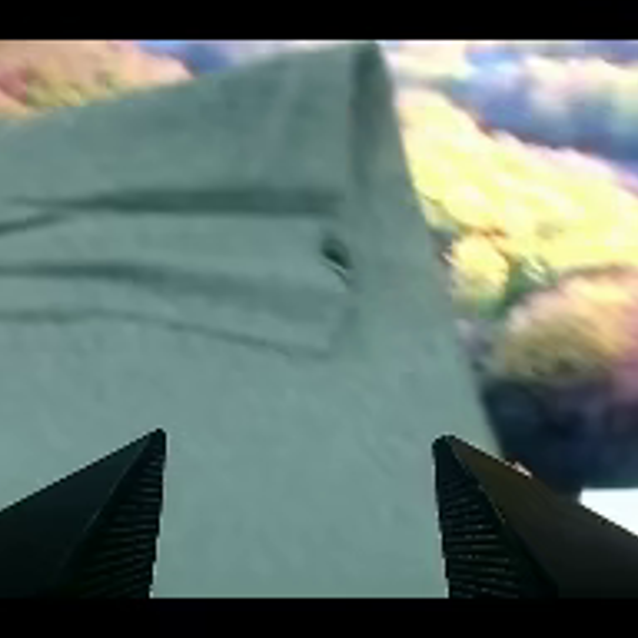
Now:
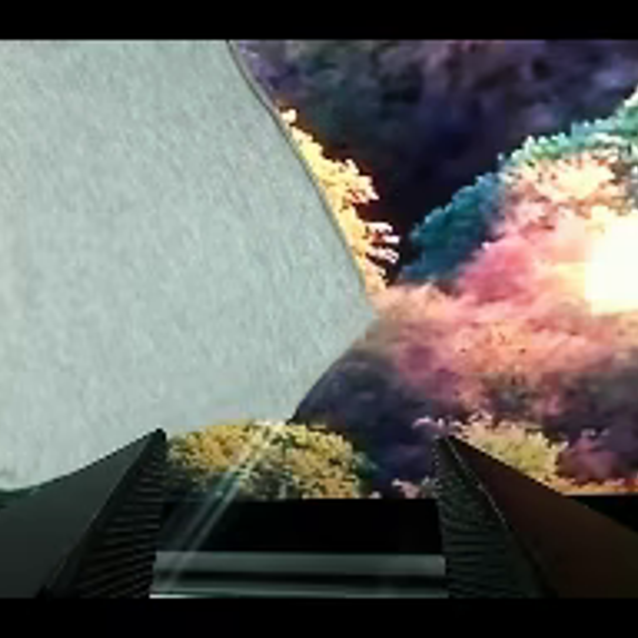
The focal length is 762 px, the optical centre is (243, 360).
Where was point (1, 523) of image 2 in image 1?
on the gripper
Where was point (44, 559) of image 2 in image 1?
on the gripper
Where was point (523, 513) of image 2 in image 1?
on the gripper
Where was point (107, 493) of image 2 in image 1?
on the gripper
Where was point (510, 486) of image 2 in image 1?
on the gripper
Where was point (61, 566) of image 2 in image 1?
on the gripper
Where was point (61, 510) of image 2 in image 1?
on the gripper
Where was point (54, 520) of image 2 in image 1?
on the gripper
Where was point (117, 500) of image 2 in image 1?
on the gripper
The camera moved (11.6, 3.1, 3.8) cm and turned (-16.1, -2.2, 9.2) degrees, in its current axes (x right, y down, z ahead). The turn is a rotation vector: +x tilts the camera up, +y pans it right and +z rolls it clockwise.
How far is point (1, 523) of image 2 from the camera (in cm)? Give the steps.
In image 1: it moves with the camera, so can't triangulate
Estimated depth ≈ 12.7 cm
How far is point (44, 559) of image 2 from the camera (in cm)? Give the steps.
In image 1: it moves with the camera, so can't triangulate
Estimated depth ≈ 12.6 cm
